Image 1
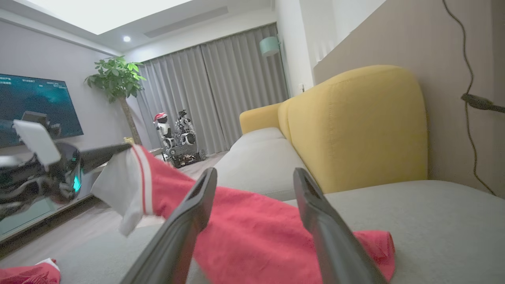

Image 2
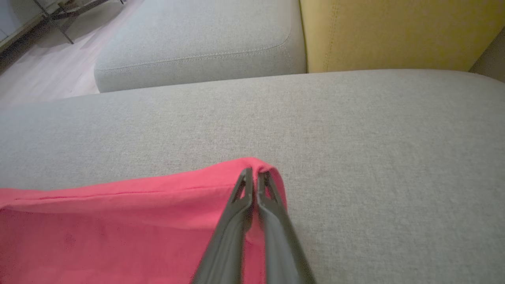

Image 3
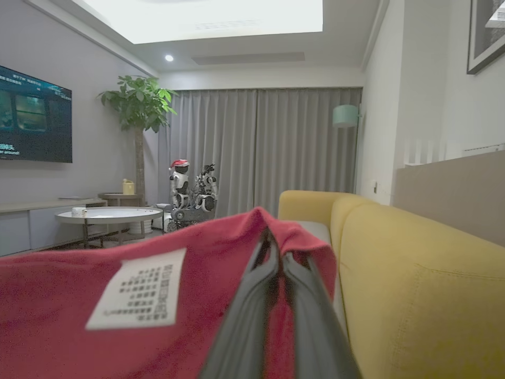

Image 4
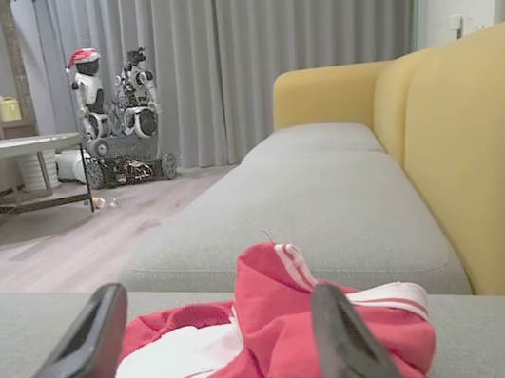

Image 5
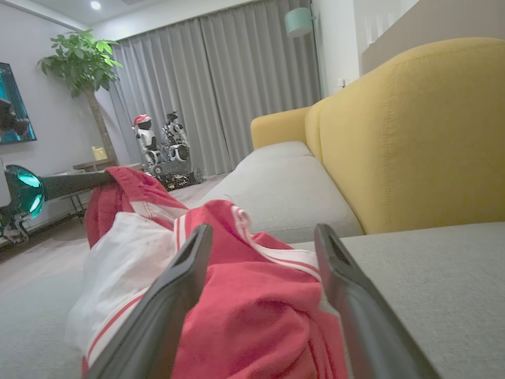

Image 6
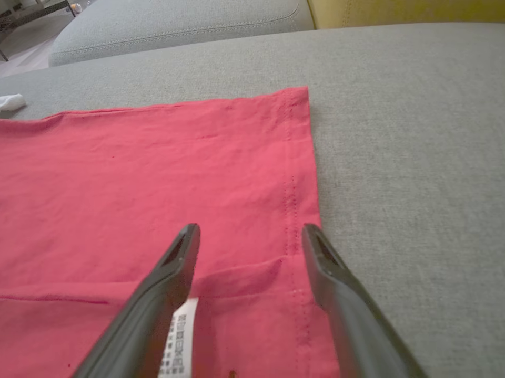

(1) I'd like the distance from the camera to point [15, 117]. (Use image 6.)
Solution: about 0.25 meters
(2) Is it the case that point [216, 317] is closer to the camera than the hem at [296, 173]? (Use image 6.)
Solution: yes
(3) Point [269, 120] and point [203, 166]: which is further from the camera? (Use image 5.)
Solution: point [203, 166]
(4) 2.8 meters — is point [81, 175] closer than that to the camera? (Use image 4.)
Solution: no
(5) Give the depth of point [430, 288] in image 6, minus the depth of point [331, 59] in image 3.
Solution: -3.17 meters
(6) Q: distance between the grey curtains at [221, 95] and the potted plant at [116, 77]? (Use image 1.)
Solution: about 1.71 meters
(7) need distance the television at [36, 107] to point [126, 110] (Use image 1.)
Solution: about 1.33 meters
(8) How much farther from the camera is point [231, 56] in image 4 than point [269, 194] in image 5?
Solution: 3.03 meters
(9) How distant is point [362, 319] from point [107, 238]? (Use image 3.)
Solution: about 2.99 meters
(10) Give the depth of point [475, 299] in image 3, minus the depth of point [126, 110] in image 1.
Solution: -2.96 meters
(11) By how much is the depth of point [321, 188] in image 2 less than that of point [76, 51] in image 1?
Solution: 2.53 meters
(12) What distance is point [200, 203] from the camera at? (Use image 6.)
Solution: about 0.15 meters
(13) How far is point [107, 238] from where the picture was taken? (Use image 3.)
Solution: about 2.92 meters
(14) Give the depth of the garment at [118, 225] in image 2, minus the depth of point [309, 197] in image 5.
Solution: -0.58 meters
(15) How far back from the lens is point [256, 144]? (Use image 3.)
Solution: about 3.82 meters
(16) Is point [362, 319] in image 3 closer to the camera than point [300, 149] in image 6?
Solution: no
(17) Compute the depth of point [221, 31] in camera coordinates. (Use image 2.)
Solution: about 0.44 meters
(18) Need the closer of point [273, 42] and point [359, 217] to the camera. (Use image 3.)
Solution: point [359, 217]
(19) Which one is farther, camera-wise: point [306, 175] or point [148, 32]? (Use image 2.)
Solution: point [148, 32]
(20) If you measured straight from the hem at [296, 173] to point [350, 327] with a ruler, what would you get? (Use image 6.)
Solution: about 0.10 meters
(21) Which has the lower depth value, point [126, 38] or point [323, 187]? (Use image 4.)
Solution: point [323, 187]
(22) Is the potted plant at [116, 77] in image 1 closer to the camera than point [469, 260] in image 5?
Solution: no
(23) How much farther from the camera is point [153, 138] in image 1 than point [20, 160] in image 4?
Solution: 0.55 meters
